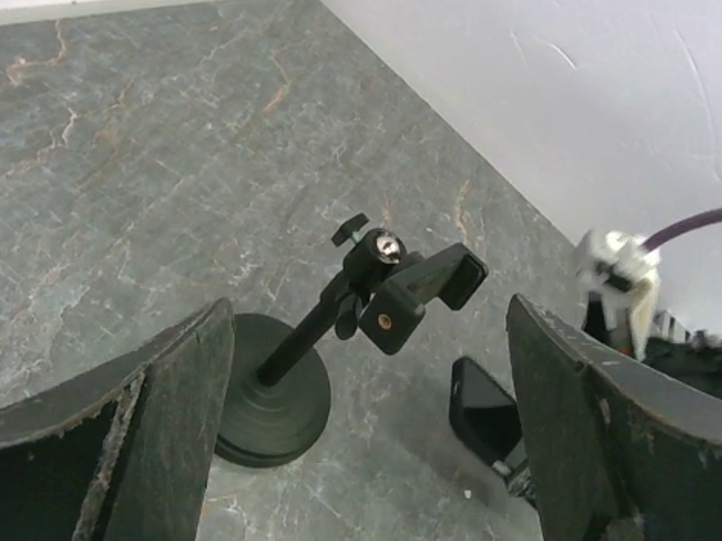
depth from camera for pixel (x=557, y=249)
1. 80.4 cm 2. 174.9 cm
1
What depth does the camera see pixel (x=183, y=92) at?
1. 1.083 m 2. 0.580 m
2
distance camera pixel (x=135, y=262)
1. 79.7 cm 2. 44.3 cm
2
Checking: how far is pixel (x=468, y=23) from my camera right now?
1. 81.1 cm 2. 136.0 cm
1
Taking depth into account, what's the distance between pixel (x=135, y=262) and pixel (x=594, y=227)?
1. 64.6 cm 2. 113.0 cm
1
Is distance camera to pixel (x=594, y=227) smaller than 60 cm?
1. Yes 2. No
2
